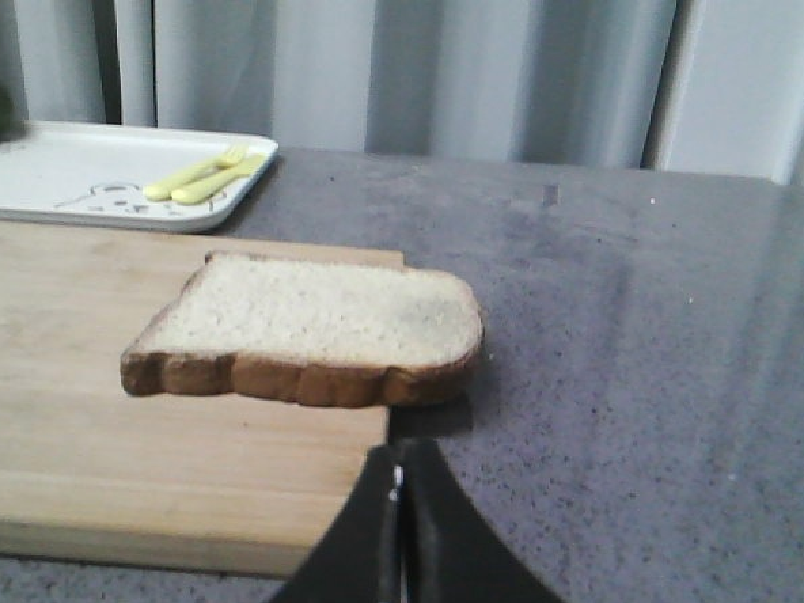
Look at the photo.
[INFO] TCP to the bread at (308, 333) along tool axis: 15.8 cm.
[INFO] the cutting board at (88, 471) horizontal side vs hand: Left.
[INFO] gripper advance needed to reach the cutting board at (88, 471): 8.7 cm.
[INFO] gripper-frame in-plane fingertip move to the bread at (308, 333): Left by 4.1 cm, down by 3.5 cm.
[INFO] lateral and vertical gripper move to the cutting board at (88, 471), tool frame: Left by 10.3 cm, down by 5.4 cm.
